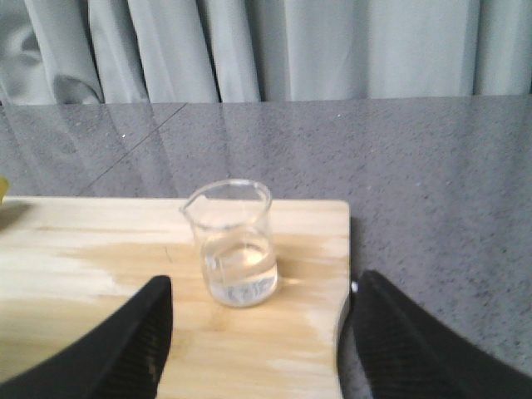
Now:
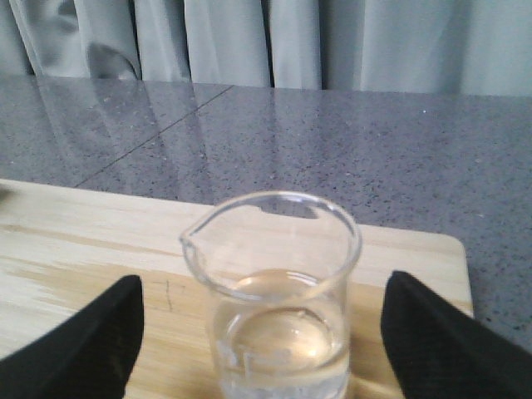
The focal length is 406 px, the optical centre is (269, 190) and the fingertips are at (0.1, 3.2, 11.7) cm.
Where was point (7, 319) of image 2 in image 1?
[64, 280]
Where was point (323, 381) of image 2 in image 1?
[263, 278]
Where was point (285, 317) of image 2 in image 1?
[241, 250]
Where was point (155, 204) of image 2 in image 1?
[145, 201]
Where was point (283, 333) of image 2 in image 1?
[240, 257]
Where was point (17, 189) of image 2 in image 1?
[33, 202]
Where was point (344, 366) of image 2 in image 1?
[274, 271]
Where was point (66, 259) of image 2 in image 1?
[92, 243]
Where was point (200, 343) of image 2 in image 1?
[193, 275]
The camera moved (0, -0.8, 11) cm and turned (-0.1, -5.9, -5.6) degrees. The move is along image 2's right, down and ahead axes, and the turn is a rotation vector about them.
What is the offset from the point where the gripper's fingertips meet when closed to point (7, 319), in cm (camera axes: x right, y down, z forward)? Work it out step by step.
Same point in image 1: (64, 280)
Lens distortion: small
Corrected for the turn = (64, 280) rotated by (0.1, 5.9, 5.6) degrees = (107, 258)
Shift in x = 107 - 7 = 100 px
Pixels from centre = 107 - 269 = -162 px
Depth = (focal length * move right - pixels from centre * move ahead) / shift = (406 * 0 - (-162) * 11) / 100 = (0 - (-1782)) / 100 = 1782 / 100 = 17.8 cm
Right of the camera = (x - centre x) * depth / focal length = (7 - 269) * 17.8 / 406 = -11.5 cm
Down from the camera = (y - centre y) * depth / focal length = (319 - 190) * 17.8 / 406 = 5.7 cm
From the fingertips = (right, down, depth) - fingertips = (-11.5, 5.7, 17.8) - (0.1, 3.2, 11.7) = (-11.6, 2.5, 6.1) cm
Between the fingers? no
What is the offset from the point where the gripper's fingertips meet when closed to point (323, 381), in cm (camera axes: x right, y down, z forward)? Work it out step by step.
Same point in image 1: (263, 278)
Lens distortion: small
Corrected for the turn = (263, 278) rotated by (0.1, 5.9, 5.6) degrees = (296, 279)
Shift in y = 279 - 381 = -102 px
Pixels from centre = 279 - 190 = 89 px
Depth = (focal length * move down - pixels from centre * move ahead) / shift = (406 * (-0.8) - 89 * 11) / (-102) = (-324.8 - 979) / (-102) = -1303.8 / (-102) = 12.8 cm
Right of the camera = (x - centre x) * depth / focal length = (323 - 269) * 12.8 / 406 = 1.7 cm
Down from the camera = (y - centre y) * depth / focal length = (381 - 190) * 12.8 / 406 = 6.0 cm
From the fingertips = (right, down, depth) - fingertips = (1.7, 6.0, 12.8) - (0.1, 3.2, 11.7) = (1.6, 2.8, 1.1) cm
Between the fingers? no
